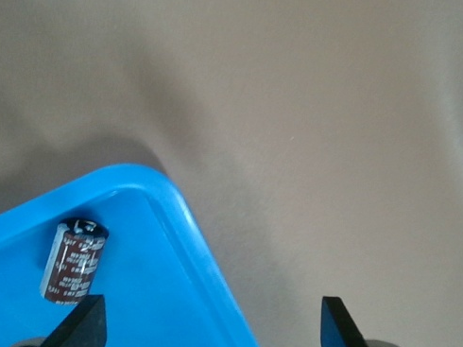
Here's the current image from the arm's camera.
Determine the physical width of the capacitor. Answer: ~2.8 cm
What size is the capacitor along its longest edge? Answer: ~5.1 cm
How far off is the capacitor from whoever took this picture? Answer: ~21.1 cm
